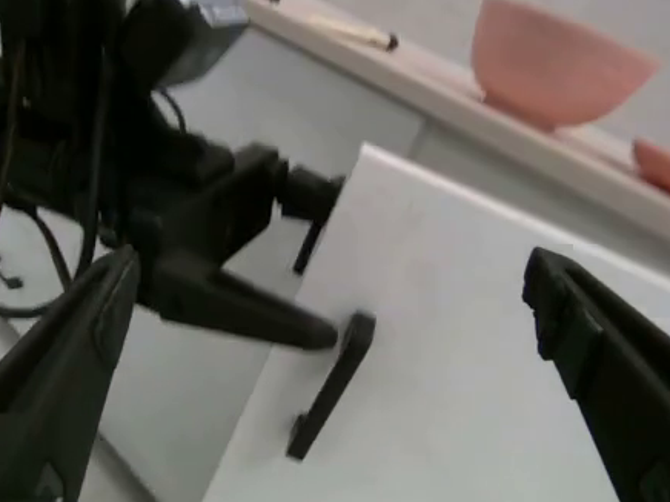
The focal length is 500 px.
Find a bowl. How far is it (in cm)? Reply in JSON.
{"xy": [557, 74], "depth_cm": 35.5}
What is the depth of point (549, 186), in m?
0.323
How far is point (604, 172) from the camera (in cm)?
29.9
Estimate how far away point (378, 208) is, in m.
0.206
